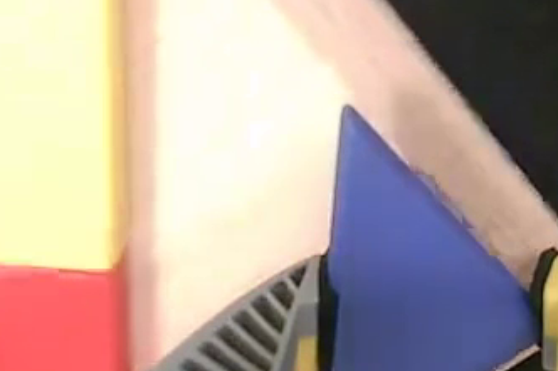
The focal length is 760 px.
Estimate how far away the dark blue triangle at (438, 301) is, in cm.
12.3
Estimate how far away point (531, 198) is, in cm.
14.1
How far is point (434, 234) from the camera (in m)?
0.120
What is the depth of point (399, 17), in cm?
12.6
